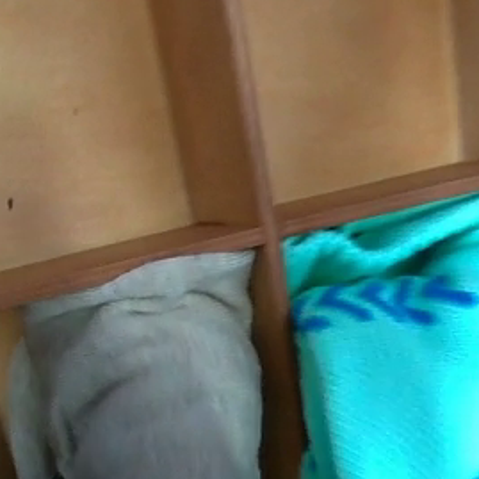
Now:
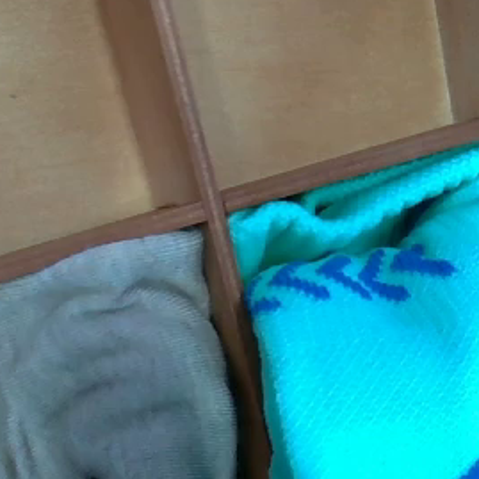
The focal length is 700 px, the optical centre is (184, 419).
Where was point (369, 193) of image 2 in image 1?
[401, 226]
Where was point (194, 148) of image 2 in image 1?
[259, 180]
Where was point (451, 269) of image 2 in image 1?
[472, 300]
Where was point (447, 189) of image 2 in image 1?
[468, 228]
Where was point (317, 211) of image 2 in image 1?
[353, 238]
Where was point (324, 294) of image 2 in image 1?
[367, 316]
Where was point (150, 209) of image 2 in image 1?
[191, 222]
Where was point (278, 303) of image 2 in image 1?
[328, 322]
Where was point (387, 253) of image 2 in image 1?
[415, 282]
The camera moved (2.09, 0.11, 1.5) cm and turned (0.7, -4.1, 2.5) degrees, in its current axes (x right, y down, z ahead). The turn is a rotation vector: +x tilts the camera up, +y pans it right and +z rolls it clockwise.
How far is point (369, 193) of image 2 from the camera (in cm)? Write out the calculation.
Match in image 1: (401, 226)
Lens distortion: small
With the camera's turn undone = (401, 226) rotated by (-0.7, 4.1, -2.5) degrees = (448, 220)
Parallax in x = 448 − 369 = 79 px
Pixels from centre = 448 − 184 = 264 px
Depth = (focal length × move right − pixels from centre × move ahead) / parallax = (700 × 2.09 − 264 × 1.5) / 79 = (1463 − 396) / 79 = 1067 / 79 = 13.5 cm
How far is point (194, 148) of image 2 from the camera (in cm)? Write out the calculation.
Match in image 1: (259, 180)
Lens distortion: small
With the camera's turn undone = (259, 180) rotated by (-0.7, 4.1, -2.5) degrees = (299, 183)
Parallax in x = 299 − 194 = 105 px
Pixels from centre = 299 − 184 = 115 px
Depth = (focal length × move right − pixels from centre × move ahead) / parallax = (700 × 2.09 − 115 × 1.5) / 105 = (1463 − 172.5) / 105 = 1290.5 / 105 = 12.3 cm
